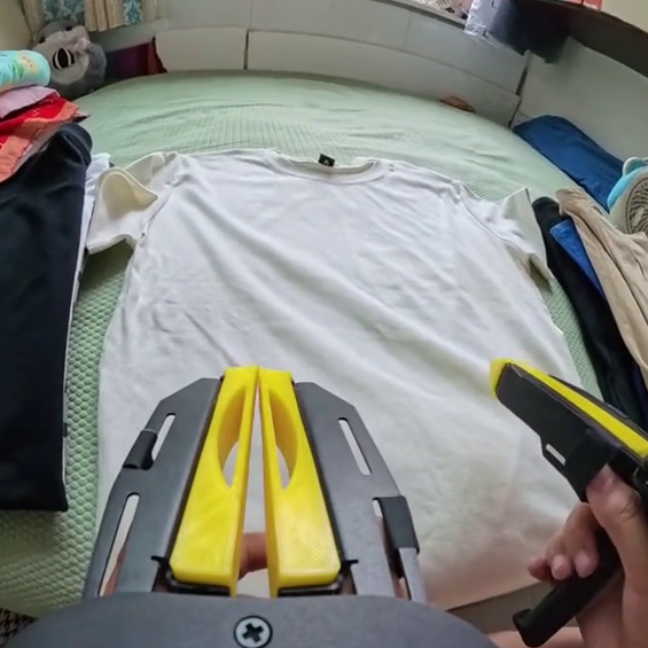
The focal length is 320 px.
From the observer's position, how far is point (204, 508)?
0.063 metres

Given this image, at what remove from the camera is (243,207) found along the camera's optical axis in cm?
37.5

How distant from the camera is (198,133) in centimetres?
54.7

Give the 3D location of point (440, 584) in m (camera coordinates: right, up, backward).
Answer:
(0.100, -0.188, -0.186)

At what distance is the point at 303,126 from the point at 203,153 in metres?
0.270

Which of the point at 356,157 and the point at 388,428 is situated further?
the point at 356,157

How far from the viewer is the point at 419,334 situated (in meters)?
0.299

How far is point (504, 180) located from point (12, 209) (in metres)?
0.880

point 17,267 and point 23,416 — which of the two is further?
point 17,267

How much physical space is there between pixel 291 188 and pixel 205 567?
44.1 centimetres

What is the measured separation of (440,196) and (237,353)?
427mm

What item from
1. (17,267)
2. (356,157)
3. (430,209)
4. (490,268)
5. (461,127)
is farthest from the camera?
(461,127)

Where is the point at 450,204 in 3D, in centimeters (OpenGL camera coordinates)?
(20.2, 19.1, -48.7)

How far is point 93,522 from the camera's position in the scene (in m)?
0.154

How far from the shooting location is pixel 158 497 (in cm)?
6.1

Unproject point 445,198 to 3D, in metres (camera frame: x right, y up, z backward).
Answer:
(0.199, 0.204, -0.498)

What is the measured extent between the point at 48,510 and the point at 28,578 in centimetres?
7.4

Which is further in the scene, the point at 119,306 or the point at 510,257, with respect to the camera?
the point at 510,257

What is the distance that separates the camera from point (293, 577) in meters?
0.052

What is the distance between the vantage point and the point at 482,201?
0.531 m

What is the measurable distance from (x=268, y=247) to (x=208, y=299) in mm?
95

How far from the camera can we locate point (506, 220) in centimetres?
50.2

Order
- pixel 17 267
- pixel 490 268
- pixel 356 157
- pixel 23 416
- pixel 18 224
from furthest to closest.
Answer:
pixel 356 157
pixel 490 268
pixel 18 224
pixel 17 267
pixel 23 416
